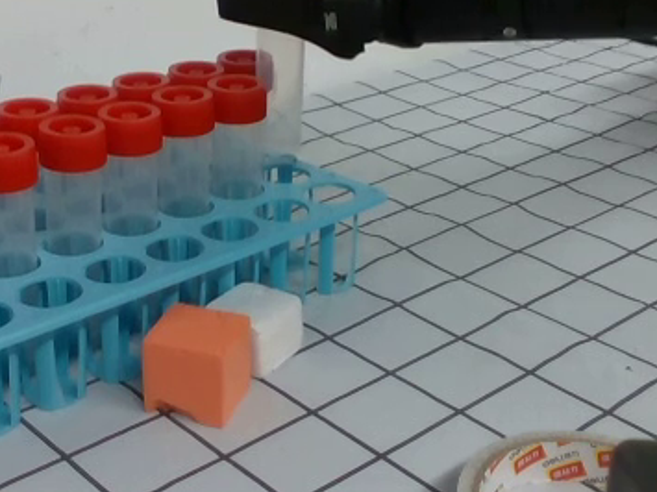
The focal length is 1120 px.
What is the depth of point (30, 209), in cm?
48.4
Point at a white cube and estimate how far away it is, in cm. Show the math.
Pixel: (276, 311)
Edge pixels: (243, 284), (290, 357)
Apparent span = sqrt((290 - 243)^2 + (357 - 284)^2) = 87 px
Physical span: about 4.1 cm
Depth = focal length * physical span / apparent span = 1120 * 4.1 / 87 = 52.8 cm
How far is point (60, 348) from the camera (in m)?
0.479
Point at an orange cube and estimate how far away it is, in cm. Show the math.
Pixel: (198, 354)
Edge pixels: (144, 354), (251, 375)
Apparent span = sqrt((251 - 144)^2 + (375 - 354)^2) = 109 px
Physical span: about 4.9 cm
Depth = focal length * physical span / apparent span = 1120 * 4.9 / 109 = 50.3 cm
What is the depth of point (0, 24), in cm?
69.3
